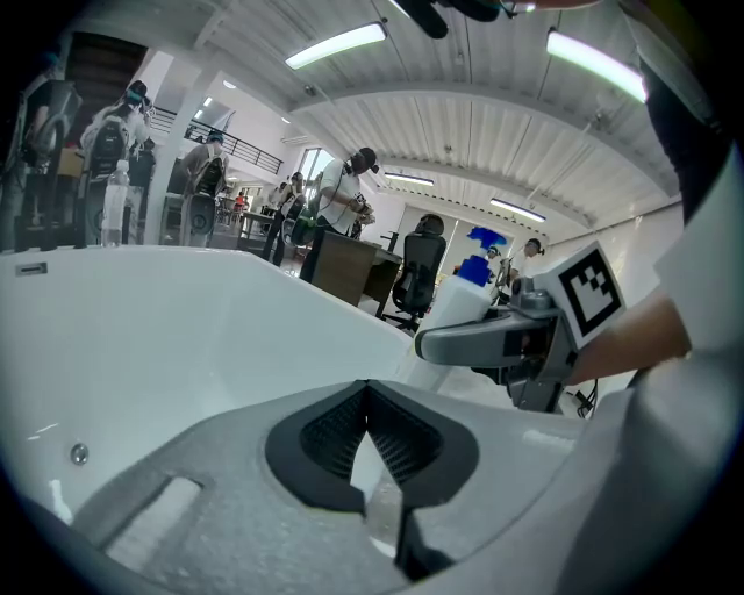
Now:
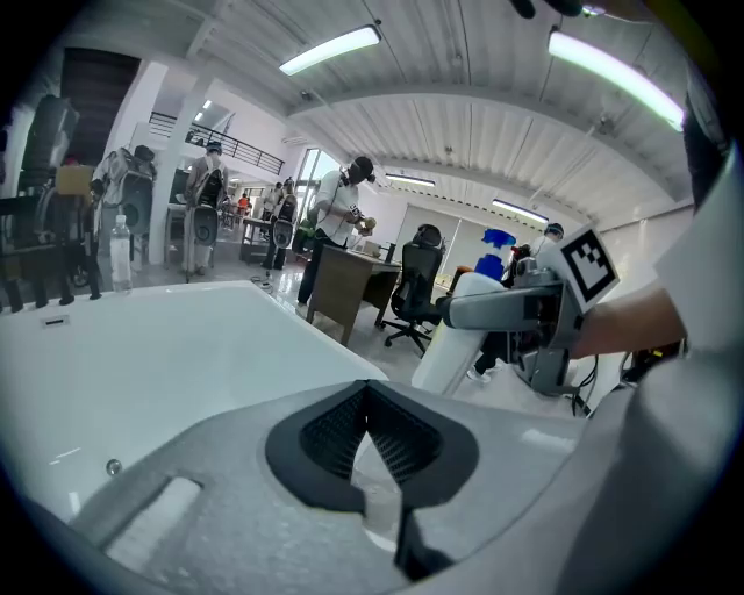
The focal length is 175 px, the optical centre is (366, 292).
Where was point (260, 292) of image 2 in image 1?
[262, 261]
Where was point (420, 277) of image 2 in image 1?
[422, 267]
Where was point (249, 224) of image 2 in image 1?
[247, 218]
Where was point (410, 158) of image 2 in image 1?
[410, 157]
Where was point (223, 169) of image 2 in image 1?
[224, 158]
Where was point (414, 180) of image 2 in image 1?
[413, 179]
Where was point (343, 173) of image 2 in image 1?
[346, 162]
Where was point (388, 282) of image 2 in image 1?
[389, 275]
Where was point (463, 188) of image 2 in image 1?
[461, 188]
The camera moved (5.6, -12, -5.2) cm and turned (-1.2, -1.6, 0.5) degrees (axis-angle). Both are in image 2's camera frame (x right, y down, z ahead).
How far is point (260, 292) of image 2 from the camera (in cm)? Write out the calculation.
Same point in image 1: (262, 261)
Lens distortion: too large to triangulate
Depth ≈ 63.8 cm
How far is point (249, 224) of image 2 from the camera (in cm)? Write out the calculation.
Same point in image 1: (247, 218)
Lens distortion: too large to triangulate
Depth ≈ 250.5 cm
